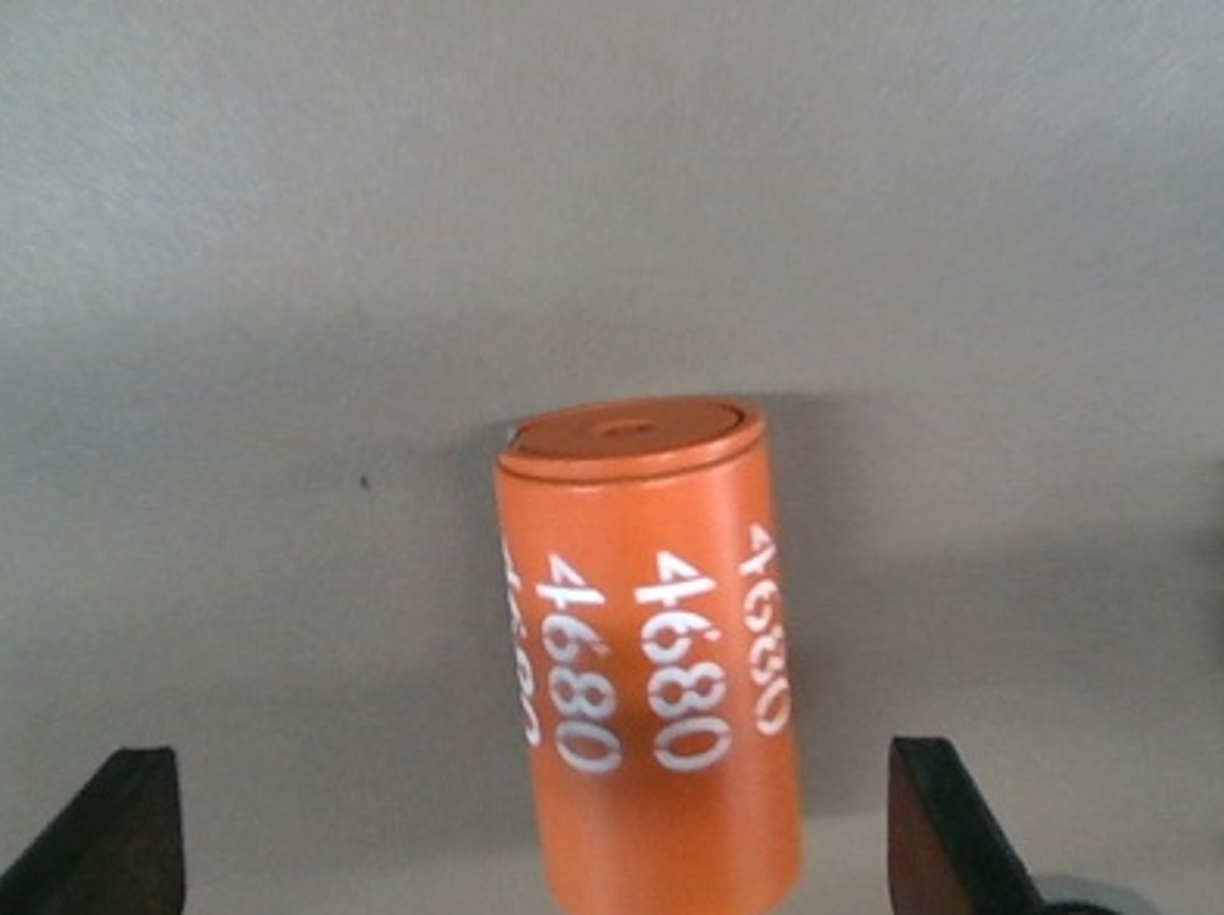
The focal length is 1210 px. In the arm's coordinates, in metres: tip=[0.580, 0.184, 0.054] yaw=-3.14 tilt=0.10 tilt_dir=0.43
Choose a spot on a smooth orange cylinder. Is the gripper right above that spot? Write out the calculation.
Smooth orange cylinder: pixel (655, 664)
Spot straight below the gripper: (566, 690)
Offset right in the picture ≈ 0.015 m
Offset up in the picture ≈ 0.006 m
Picture right, in the arm's axes = (cos(yaw), sin(yaw)) = (cos(-3.14), sin(-3.14)) = (-1.000, -0.002)
Picture up, in the arm's axes = (-sin(yaw), cos(yaw)) = (0.002, -1.000)
Move = offset right × picture right + offset up × picture up = 0.015 × (-1.000, -0.002) + 0.006 × (0.002, -1.000) = (-0.015, -0.006) m
New position = tip + move = (0.580, 0.184) + (-0.015, -0.006) = (0.565, 0.178) m
Distance to move = √((-0.015)² + (-0.006)²) = 0.016 m
Lined up (within 0.02 m)? 0.016 < 0.02, so yes
